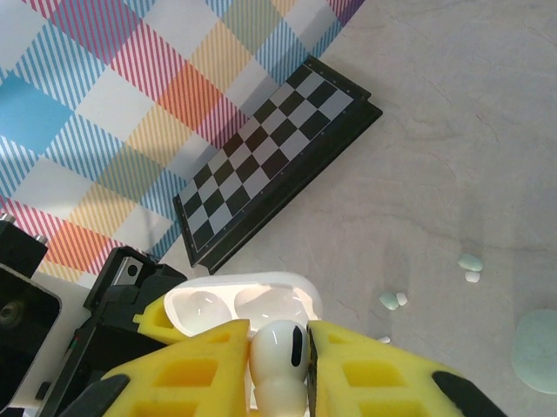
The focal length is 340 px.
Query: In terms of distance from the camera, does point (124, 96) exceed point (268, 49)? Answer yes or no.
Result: no
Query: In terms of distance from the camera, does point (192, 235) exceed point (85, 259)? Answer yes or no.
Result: no
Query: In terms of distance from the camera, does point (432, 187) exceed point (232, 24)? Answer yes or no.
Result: no
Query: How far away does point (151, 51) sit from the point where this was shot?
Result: 0.538 m.
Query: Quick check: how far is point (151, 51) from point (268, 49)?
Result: Around 0.213 m.
